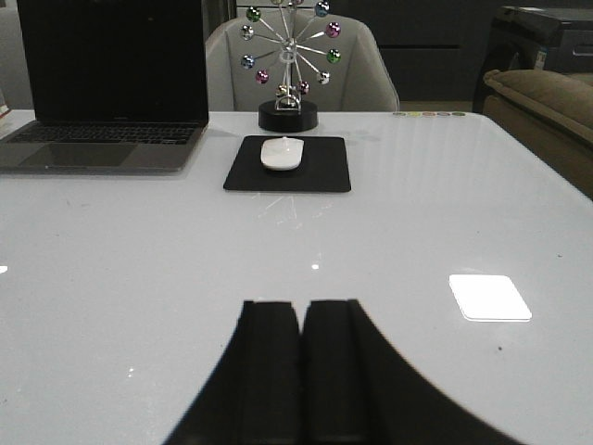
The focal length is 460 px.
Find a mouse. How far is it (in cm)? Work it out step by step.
Pixel: (284, 153)
Opposite edges: (260, 153), (302, 153)
Span in pixels = 302 - 260 = 42 px
True span ≈ 5.8 cm
Depth = focal length · true span / span in pixels = 460 · 5.8 / 42 = 63.5 cm
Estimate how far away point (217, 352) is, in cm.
33.8
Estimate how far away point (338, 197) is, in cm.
56.2
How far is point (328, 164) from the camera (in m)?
0.649
